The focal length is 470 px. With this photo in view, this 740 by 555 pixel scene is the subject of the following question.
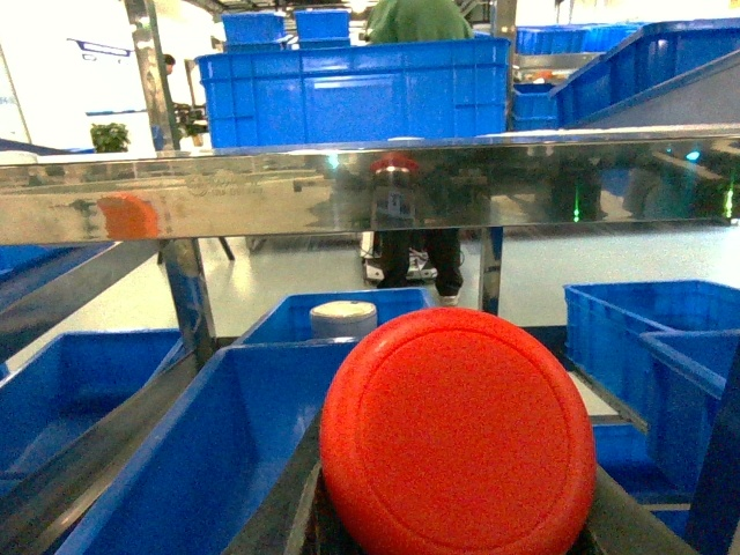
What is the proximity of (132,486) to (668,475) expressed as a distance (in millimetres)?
614

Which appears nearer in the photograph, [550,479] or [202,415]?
[550,479]

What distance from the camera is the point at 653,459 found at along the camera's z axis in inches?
24.52

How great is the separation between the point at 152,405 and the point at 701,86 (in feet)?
2.881

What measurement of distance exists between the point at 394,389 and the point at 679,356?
1.965 feet

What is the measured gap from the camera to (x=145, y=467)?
0.376m

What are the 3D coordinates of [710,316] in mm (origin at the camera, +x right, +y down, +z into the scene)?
(732, 59, 1033)

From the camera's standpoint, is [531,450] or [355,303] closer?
[531,450]

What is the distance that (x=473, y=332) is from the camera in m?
0.067

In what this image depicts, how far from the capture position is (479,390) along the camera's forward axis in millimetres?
65

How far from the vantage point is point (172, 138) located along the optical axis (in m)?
0.905

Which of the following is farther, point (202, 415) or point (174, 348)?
point (174, 348)

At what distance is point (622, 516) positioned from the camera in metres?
0.062

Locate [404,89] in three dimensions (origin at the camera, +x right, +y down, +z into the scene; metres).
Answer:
(0.032, -0.274, 0.637)

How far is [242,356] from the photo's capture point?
2.084 feet

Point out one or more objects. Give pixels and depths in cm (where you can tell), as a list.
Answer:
- pale round tub (345, 316): 95.5 cm
- polished steel shelf rail (347, 186)
- glossy red button (458, 444): 6.3 cm

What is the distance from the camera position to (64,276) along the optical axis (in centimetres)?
64.2
